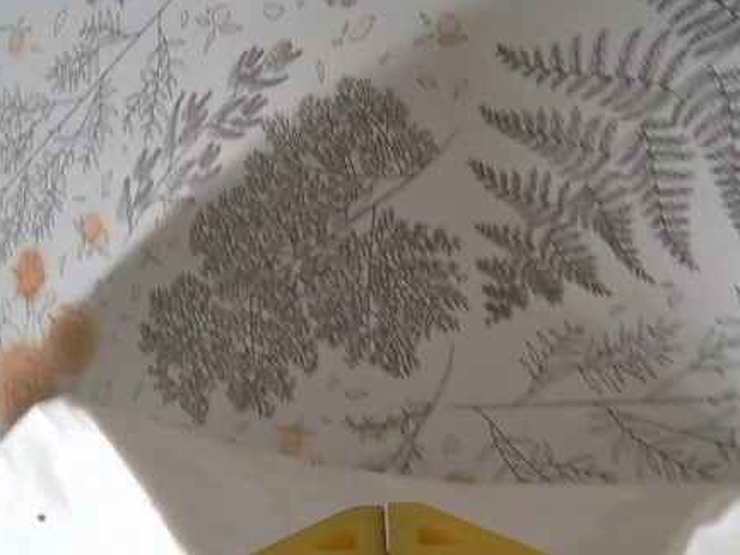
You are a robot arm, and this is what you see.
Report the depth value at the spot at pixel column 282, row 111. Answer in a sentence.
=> The spot at pixel column 282, row 111 is at a depth of 0.250 m.
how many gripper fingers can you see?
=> Two gripper fingers are visible.
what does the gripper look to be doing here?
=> It looks like it's handling or approaching some fabric, though the exact task isn't clear.
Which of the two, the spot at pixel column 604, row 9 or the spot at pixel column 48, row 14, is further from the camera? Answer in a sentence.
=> Between the spot at pixel column 48, row 14 and the spot at pixel column 604, row 9, the one that lies farther from the camera is the spot at pixel column 48, row 14.
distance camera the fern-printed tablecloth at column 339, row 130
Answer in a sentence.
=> The depth of the fern-printed tablecloth at column 339, row 130 is 0.241 m.
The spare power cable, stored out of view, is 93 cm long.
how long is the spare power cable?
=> The spare power cable is 93 cm long.
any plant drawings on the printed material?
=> Yes, it's covered in leafy plant drawings.
